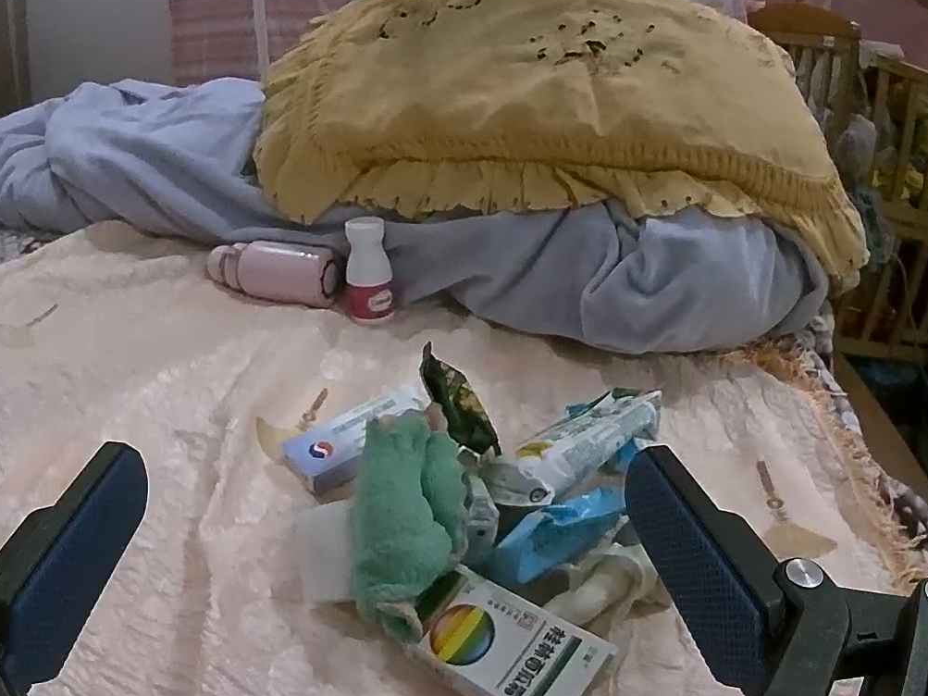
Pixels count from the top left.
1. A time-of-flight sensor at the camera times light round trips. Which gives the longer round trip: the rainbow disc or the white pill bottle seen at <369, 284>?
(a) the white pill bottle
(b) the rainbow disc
a
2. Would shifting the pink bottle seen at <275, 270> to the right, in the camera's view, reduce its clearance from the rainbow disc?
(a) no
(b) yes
b
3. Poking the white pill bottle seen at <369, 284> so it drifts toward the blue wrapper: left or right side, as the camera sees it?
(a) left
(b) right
a
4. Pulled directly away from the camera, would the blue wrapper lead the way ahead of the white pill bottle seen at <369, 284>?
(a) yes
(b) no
b
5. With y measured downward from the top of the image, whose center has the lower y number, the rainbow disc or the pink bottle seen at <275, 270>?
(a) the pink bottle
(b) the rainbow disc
a
